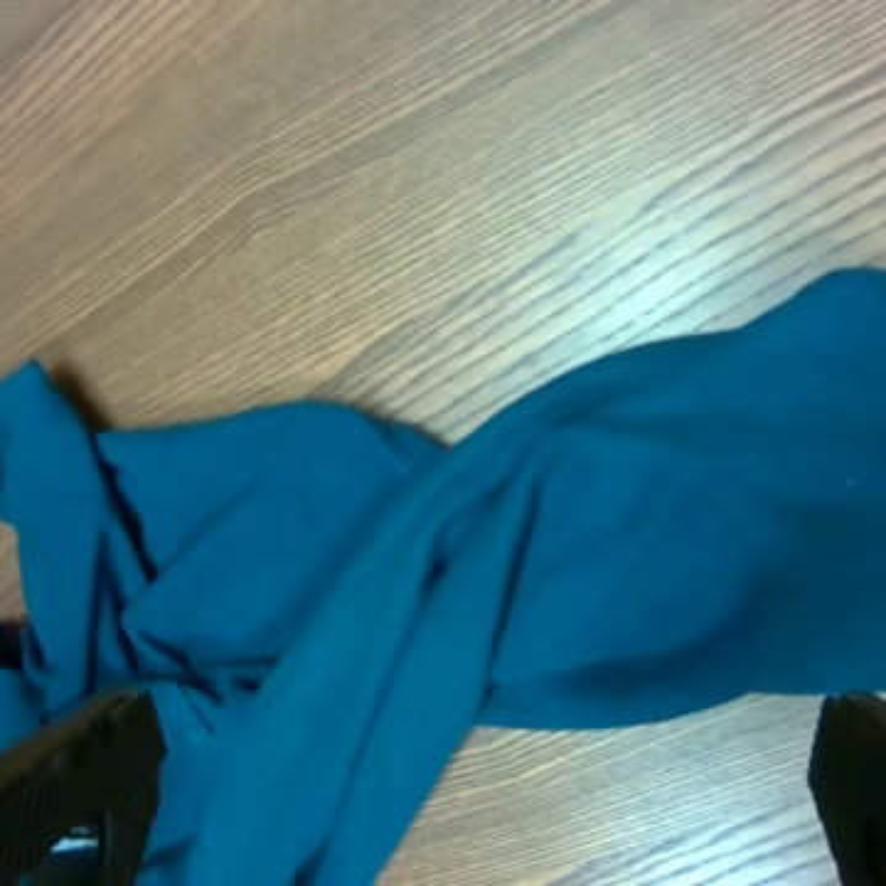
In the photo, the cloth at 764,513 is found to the right of the gripper.
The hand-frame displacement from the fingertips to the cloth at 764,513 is 4.6 inches to the right, 3.8 inches down and 8.8 inches forward.
